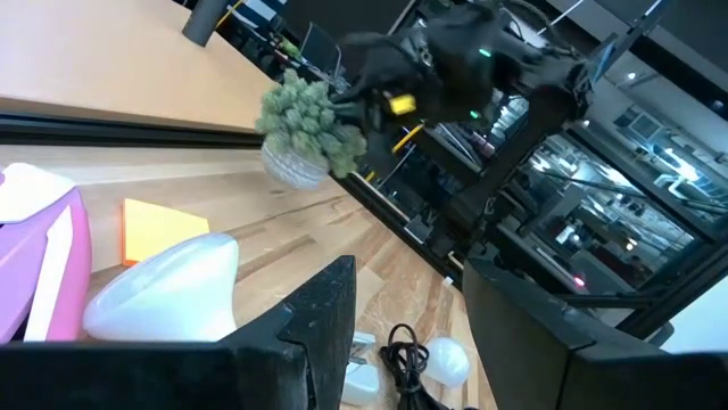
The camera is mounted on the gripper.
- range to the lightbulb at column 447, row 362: 16.4 in.
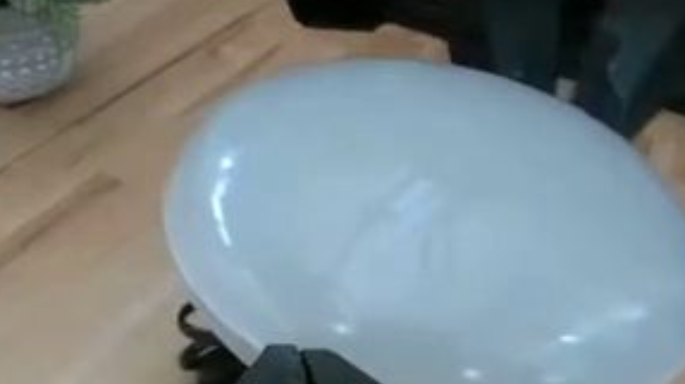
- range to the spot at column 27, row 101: 17.7 in.
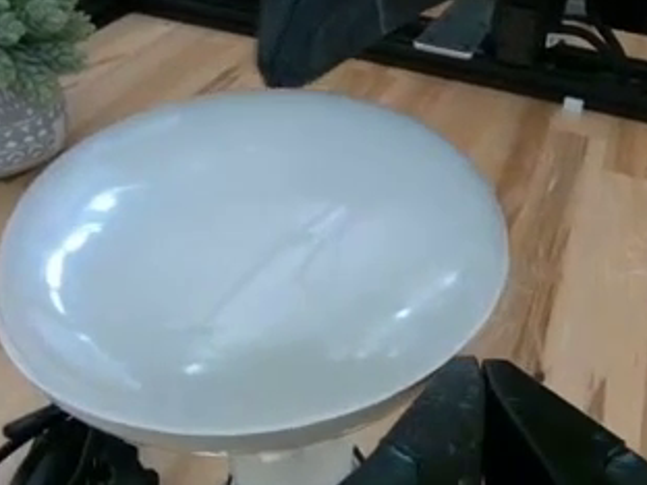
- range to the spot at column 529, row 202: 16.7 in.
